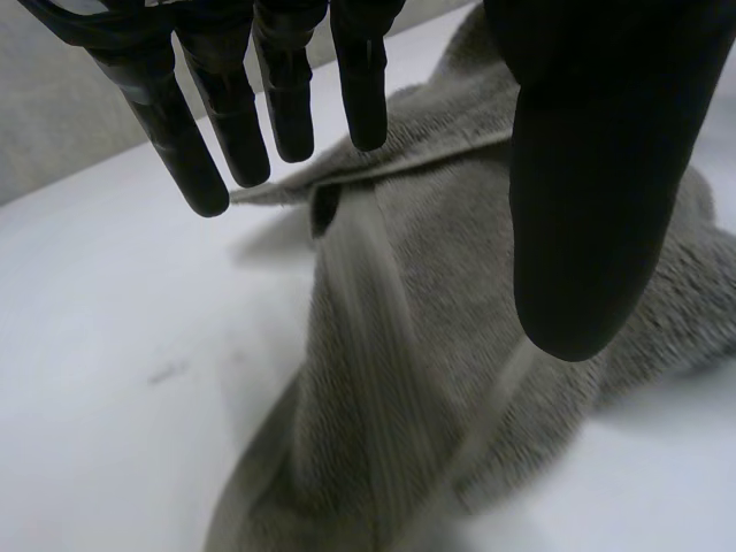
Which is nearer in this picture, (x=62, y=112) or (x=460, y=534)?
(x=460, y=534)

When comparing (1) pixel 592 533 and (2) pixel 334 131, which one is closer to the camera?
(1) pixel 592 533

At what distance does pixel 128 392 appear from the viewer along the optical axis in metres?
0.287

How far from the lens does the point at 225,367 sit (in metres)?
0.280

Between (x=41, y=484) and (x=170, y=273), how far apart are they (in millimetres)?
180

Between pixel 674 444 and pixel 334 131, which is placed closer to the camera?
pixel 674 444

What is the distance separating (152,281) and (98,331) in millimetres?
58

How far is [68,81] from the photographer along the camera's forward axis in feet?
2.108

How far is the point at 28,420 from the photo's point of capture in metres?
0.295

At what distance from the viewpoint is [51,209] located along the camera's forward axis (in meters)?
0.608

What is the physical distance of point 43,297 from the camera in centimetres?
41.8

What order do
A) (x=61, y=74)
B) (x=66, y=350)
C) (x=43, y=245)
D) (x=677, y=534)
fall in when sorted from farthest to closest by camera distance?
(x=61, y=74)
(x=43, y=245)
(x=66, y=350)
(x=677, y=534)

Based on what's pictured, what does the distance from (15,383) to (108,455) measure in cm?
13.8

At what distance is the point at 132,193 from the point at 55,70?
0.248m

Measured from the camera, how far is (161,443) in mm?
249

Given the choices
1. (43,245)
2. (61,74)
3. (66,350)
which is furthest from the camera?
(61,74)

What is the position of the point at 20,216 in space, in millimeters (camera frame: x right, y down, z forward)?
(-486, -88, 622)

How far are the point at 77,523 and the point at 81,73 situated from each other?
65.1 centimetres

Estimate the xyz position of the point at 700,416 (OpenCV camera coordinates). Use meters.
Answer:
(0.143, 0.059, 0.193)

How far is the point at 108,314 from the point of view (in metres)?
0.362

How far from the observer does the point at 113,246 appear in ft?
1.506

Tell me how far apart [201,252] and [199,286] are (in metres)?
0.051

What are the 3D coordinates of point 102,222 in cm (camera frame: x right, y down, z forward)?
(-30.7, -6.6, 51.7)
